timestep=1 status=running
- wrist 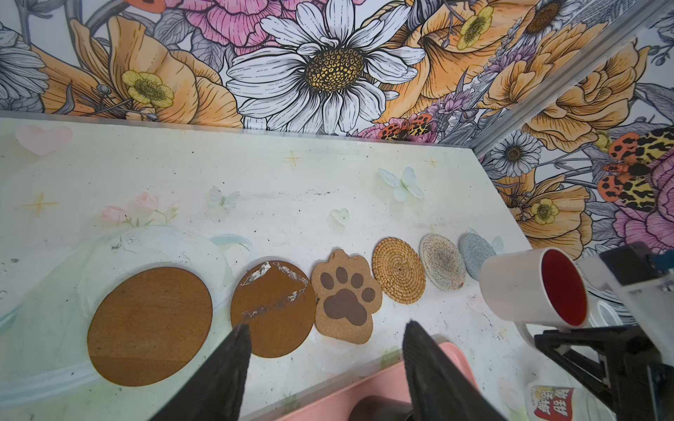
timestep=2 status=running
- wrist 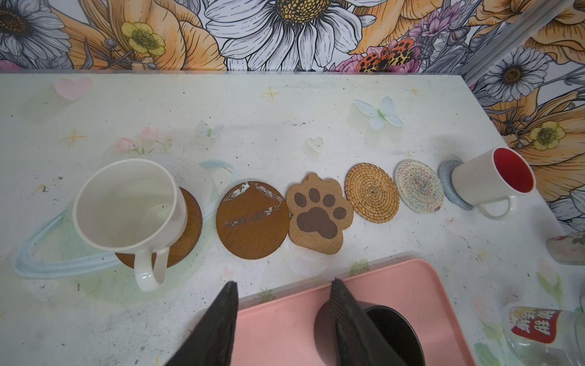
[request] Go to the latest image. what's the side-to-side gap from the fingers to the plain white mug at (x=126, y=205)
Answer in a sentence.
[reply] My estimate is 18.1 centimetres left.
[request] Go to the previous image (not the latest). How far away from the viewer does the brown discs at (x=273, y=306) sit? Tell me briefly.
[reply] Looks like 30.3 centimetres.
